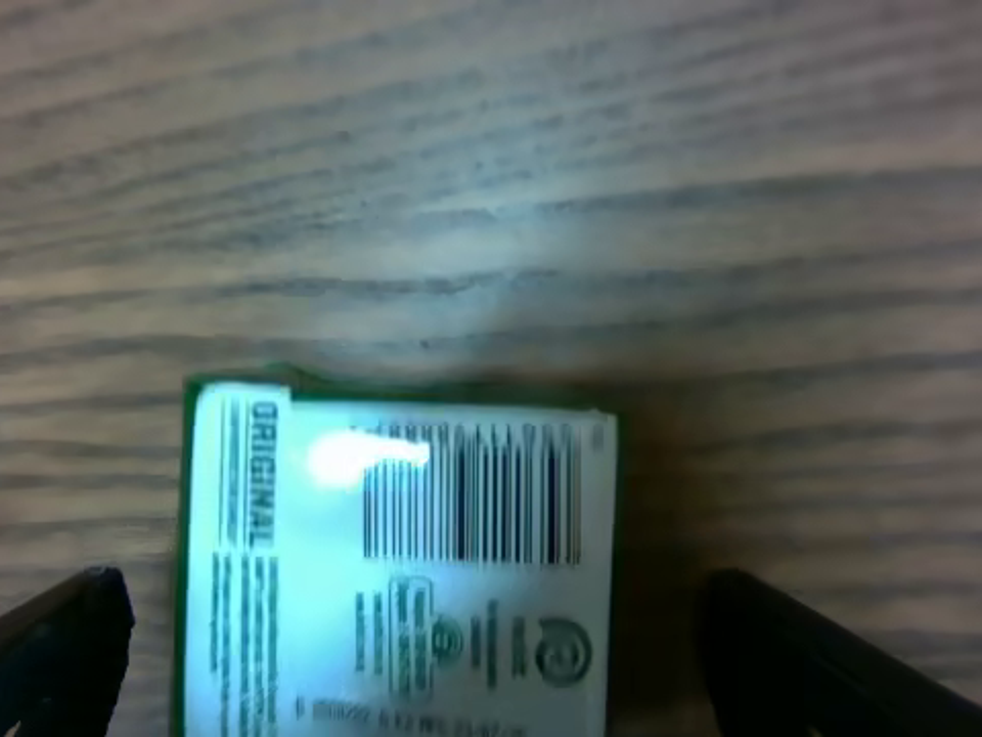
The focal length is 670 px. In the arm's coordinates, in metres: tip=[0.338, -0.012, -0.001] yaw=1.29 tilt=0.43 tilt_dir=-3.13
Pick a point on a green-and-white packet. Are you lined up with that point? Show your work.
Green-and-white packet: pixel (395, 574)
Going straight down, the gripper lands at: (403, 609)
Gap right in the image ≈ 0.001 m
Gap up in the image ≈ 0.011 m
Image right, in the arm's axes = (cos(yaw), sin(yaw)) = (cos(1.29), sin(1.29)) = (0.277, 0.961)
Image up, in the arm's axes = (-sin(yaw), cos(yaw)) = (-0.961, 0.277)
Move = gap right * image right + gap up * image up = 0.001 * (0.277, 0.961) + 0.011 * (-0.961, 0.277) = (-0.010, 0.004) m
Target = tip + move = (0.338, -0.012) + (-0.010, 0.004) = (0.328, -0.008) m
Distance to move = sqrt((-0.010)^2 + 0.004^2) = 0.011 m
Lined up (within 0.02 m)? 0.011 < 0.02, so yes
